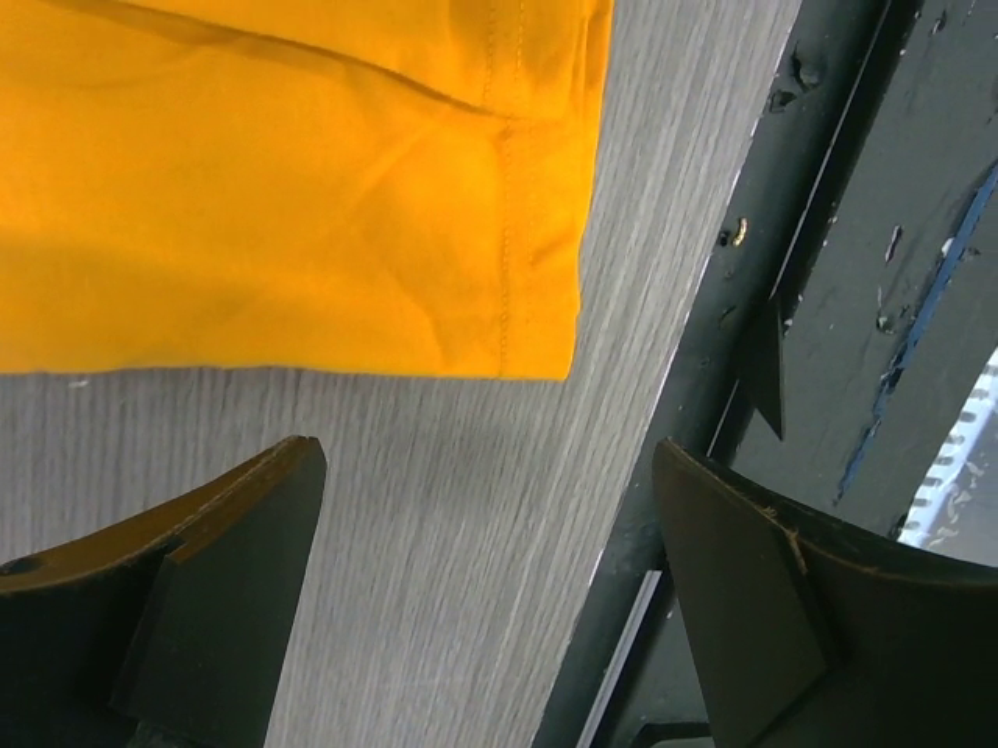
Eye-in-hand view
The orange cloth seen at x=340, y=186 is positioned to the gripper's left.
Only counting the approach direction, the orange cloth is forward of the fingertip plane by 5.6 cm.
